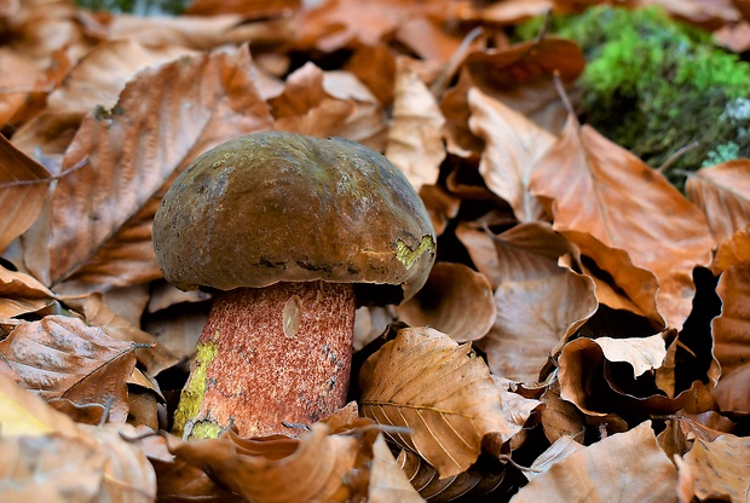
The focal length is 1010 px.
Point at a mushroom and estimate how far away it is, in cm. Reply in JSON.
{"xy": [284, 272], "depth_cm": 28.1}
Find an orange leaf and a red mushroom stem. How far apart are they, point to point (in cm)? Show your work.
Orange leaf: at (626, 215), depth ≈ 37.3 cm
Red mushroom stem: at (270, 360), depth ≈ 30.2 cm
Offset across the image ≈ 13.3 cm
Depth offset = 37.3 − 30.2 = 7.1 cm
Total distance = √(offset across the image² + depth offset²) = √(13.3² + 7.1²) = 15.1 cm
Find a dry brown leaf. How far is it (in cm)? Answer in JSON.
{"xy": [139, 166], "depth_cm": 36.1}
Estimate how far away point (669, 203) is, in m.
0.372
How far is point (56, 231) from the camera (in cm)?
34.6
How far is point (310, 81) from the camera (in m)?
0.415
